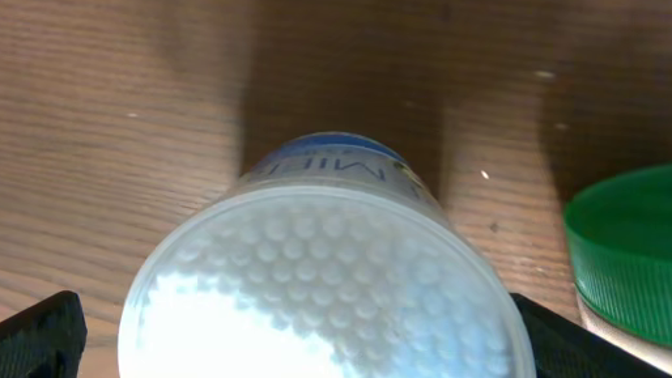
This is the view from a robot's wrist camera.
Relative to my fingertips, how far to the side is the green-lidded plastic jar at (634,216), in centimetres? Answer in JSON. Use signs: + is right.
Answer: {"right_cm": 9.5}
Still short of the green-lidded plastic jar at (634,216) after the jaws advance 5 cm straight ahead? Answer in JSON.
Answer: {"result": false}
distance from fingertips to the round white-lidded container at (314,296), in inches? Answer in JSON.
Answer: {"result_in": 1.0}
